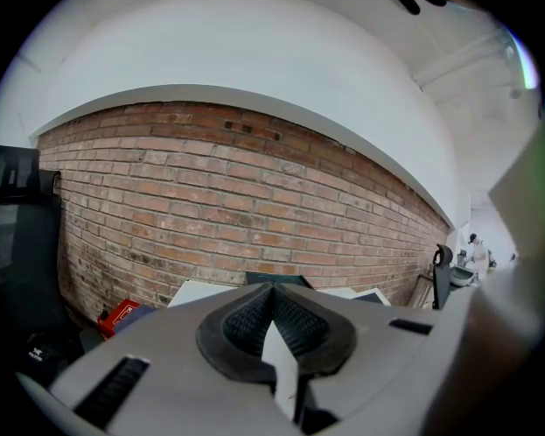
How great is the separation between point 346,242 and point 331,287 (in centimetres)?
25.1

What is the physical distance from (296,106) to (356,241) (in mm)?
661

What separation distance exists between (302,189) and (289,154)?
153 millimetres

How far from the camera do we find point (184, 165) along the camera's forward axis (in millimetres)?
424

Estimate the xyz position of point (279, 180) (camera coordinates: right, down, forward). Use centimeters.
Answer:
(2.7, -14.6, 50.5)

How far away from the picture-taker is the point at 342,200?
1.889 ft

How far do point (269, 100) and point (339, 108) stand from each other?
10.65 inches

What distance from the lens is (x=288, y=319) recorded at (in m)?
0.08

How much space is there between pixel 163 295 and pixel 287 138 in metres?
0.87

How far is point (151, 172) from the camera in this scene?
15.61 inches

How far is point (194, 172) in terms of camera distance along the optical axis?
436mm

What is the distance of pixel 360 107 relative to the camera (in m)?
0.41

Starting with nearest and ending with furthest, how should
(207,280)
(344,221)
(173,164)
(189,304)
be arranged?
1. (189,304)
2. (173,164)
3. (207,280)
4. (344,221)

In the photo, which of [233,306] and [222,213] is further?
[222,213]

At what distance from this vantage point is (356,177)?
58.4 cm

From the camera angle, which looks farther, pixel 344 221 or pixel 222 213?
pixel 344 221

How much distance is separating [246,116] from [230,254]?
55.5 cm

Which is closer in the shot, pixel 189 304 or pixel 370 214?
pixel 189 304

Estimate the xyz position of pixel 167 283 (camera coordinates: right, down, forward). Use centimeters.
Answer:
(-44.5, 27.7, 43.9)

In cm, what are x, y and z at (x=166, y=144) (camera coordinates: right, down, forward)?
(-41.8, -29.3, 39.8)

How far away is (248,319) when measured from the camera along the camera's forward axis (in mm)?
72

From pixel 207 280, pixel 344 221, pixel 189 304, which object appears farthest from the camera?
pixel 344 221

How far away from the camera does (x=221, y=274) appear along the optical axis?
48.7 centimetres
